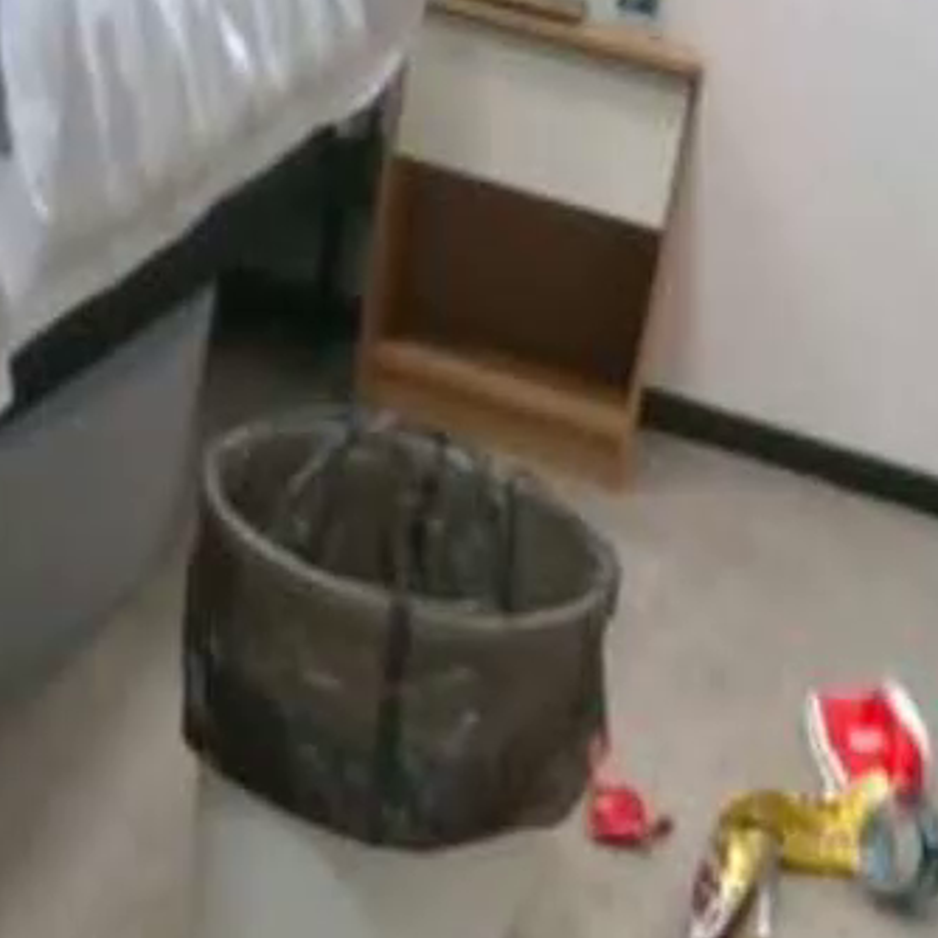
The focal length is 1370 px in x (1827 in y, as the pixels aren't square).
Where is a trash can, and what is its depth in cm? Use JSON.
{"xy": [400, 608], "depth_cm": 69.7}
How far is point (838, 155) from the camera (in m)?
1.950
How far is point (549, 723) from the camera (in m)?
0.764
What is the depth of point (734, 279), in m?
2.033
